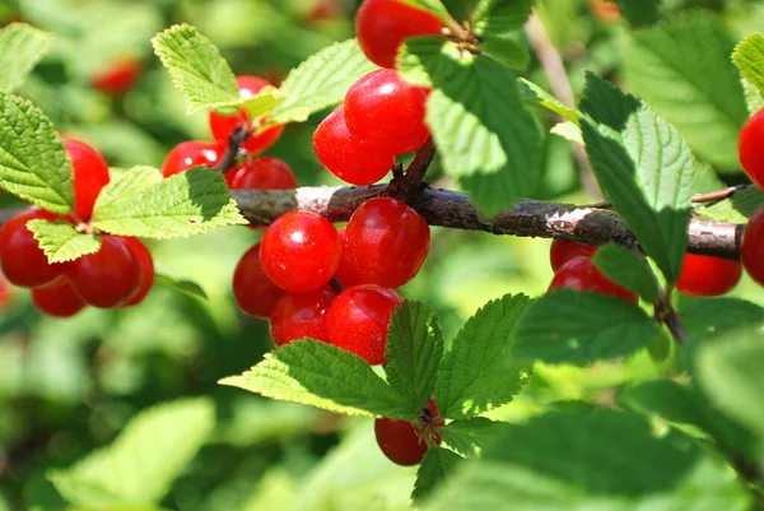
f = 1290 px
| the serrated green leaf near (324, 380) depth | 0.159 meters. |
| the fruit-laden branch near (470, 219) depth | 0.173 meters. |
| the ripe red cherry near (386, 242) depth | 0.168 meters. |
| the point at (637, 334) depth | 0.143 meters. |
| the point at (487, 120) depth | 0.142 meters. |
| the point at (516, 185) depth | 0.140 meters. |
